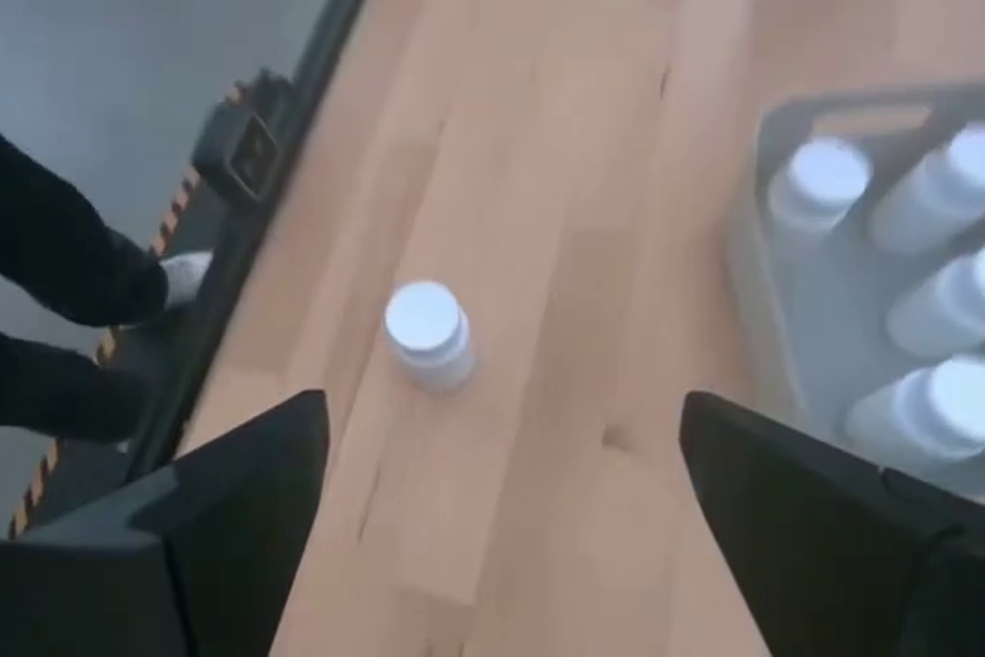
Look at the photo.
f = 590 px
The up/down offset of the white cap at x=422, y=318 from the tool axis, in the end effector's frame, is 4.0 cm down.
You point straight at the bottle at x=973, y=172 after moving 23.1 cm right and 2.8 cm up.
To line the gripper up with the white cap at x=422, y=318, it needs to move 2.8 cm left.
